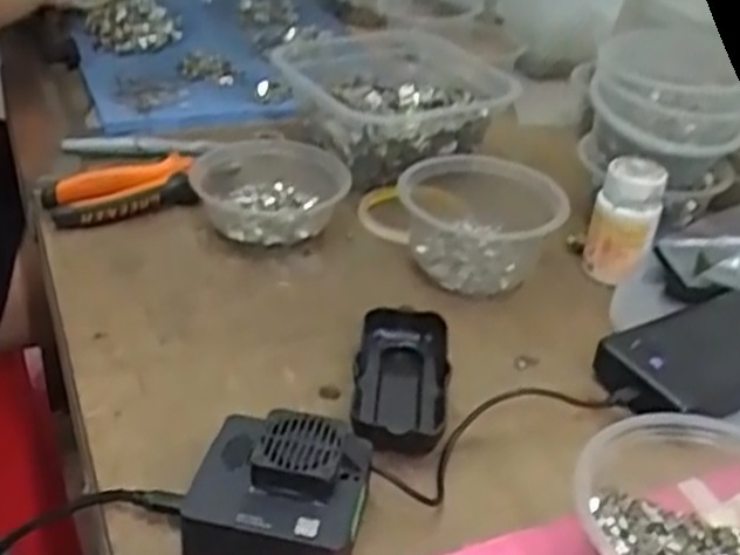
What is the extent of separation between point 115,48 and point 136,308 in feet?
1.358

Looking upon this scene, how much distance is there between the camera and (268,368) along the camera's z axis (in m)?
0.528

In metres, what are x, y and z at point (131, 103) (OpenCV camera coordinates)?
(-0.214, -0.156, 0.809)

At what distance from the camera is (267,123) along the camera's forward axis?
0.816m

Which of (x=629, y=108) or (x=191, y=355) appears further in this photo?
(x=629, y=108)

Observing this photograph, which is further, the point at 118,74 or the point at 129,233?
the point at 118,74

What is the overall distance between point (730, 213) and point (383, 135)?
10.36 inches

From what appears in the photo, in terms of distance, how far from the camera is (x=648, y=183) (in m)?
0.607

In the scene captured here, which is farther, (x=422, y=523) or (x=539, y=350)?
(x=539, y=350)

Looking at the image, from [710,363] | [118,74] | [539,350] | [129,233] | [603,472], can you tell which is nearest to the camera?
[603,472]

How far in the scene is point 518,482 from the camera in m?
0.488

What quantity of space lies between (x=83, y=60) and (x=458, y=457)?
1.904 ft

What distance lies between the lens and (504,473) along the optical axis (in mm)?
492

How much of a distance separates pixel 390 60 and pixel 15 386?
0.721 meters

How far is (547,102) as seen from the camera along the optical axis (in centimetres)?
92.2

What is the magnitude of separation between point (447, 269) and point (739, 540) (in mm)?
274

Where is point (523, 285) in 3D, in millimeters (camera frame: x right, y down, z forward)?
(107, 5, 635)

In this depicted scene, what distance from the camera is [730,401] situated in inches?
20.99

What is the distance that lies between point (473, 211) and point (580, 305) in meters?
0.121

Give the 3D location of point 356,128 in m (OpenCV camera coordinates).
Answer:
(-0.010, -0.115, 0.701)

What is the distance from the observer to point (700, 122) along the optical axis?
2.078 ft

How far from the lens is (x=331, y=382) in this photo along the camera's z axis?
21.12 inches

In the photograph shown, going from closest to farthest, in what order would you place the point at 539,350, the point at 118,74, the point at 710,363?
the point at 710,363 → the point at 539,350 → the point at 118,74
